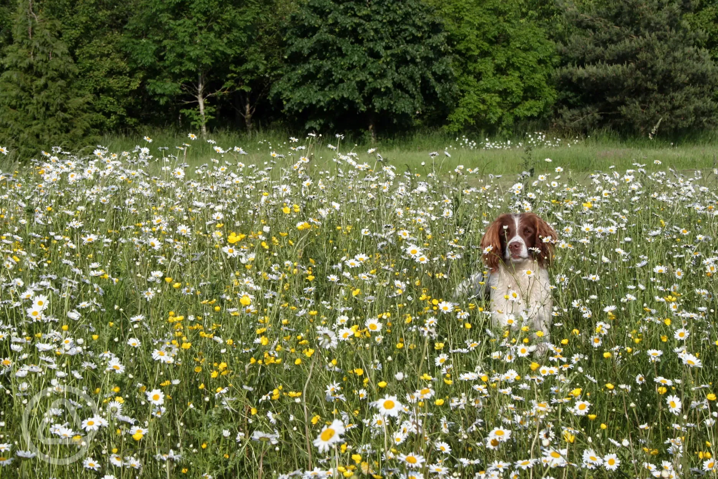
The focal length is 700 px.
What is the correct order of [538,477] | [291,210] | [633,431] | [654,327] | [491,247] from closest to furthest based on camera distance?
[538,477] → [633,431] → [654,327] → [491,247] → [291,210]

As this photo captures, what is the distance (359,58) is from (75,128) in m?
10.4

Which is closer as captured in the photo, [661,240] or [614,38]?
[661,240]

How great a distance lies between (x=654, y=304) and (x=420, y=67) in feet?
70.7

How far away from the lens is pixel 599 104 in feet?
87.6

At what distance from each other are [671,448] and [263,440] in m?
1.23

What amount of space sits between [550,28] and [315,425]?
34047mm

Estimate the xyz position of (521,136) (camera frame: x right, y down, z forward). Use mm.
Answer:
(6126, -3893, 26391)

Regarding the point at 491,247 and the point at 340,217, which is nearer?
the point at 491,247

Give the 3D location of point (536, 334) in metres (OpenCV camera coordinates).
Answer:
(0.95, 0.51, 3.75)

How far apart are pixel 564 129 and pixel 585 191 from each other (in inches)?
840

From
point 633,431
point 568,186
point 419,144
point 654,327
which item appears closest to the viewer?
point 633,431

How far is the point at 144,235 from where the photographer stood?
4.20 meters

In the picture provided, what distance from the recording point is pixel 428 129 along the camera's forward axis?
25406 mm

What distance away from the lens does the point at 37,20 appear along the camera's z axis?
16.2 metres

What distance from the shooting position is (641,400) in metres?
2.82

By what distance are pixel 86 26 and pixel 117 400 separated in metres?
28.5

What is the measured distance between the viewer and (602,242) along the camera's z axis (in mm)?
4445

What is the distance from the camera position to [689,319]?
10.2ft

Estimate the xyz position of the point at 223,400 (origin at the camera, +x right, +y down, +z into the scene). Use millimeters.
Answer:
(-484, 575, 2500)

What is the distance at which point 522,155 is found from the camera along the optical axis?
46.6 feet

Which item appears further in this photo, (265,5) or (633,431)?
(265,5)

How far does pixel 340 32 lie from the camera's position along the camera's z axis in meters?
23.9
